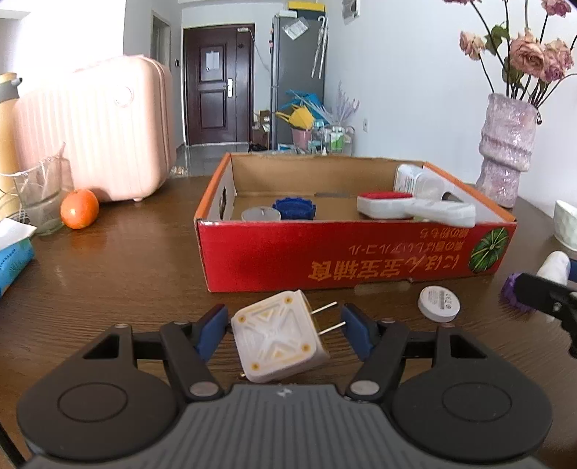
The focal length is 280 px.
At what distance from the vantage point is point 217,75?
12.572 ft

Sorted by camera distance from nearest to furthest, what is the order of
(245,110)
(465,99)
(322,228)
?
(322,228)
(465,99)
(245,110)

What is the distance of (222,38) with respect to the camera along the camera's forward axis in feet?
11.510

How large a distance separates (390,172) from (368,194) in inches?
5.46

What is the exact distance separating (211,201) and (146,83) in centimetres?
23.8

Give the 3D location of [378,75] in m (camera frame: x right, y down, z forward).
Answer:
(0.553, -0.977, 1.421)

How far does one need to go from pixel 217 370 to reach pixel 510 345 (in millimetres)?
244

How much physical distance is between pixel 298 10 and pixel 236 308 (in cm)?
322.1

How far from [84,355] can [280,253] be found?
0.525 feet

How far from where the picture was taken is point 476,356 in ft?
0.225

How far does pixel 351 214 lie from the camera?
0.378 meters

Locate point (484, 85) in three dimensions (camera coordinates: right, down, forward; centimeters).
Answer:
(66.3, -50.9, 65.2)

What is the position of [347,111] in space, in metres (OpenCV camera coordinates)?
(0.477, -0.987, 2.026)

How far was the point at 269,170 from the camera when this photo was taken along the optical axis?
406 millimetres

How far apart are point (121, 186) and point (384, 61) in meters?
1.580

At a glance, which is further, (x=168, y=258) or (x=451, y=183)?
(x=451, y=183)

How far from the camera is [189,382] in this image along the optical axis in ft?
0.197

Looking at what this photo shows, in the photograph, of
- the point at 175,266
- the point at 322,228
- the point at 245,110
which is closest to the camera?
the point at 322,228

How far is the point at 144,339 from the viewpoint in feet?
0.288

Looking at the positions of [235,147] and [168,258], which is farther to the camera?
[235,147]

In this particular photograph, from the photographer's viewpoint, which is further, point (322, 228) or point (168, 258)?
point (168, 258)

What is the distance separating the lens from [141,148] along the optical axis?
352mm

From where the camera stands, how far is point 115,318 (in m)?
0.191
